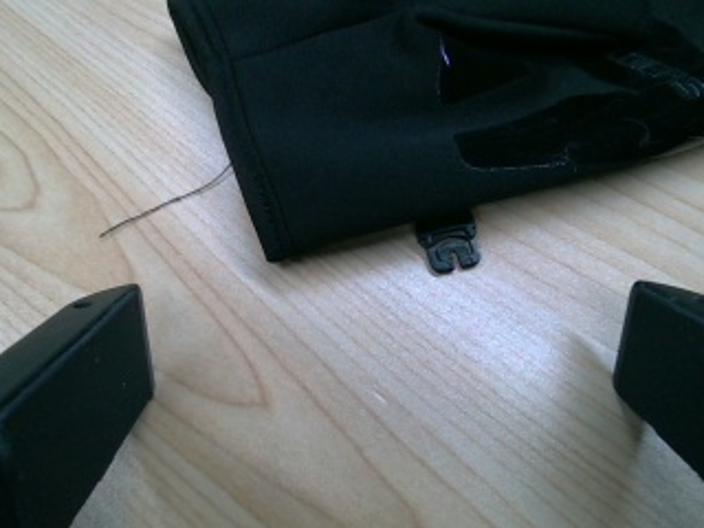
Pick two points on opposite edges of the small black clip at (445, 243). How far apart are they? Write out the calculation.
Real size ≈ 1.1 cm
Opposite edges: (426, 248), (474, 238)
Size in pixels = sqrt((474 - 426)^2 + (248 - 238)^2) = 49 px
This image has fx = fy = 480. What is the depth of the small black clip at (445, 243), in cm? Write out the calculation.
Depth = focal length * real size / size in pixels = 480 * 1.1 / 49 = 10.8 cm
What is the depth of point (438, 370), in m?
0.098
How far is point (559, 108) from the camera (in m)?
0.117
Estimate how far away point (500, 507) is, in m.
0.087
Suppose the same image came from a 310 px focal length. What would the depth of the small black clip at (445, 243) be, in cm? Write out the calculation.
Depth = focal length * real size / size in pixels = 310 * 1.1 / 49 = 7.0 cm
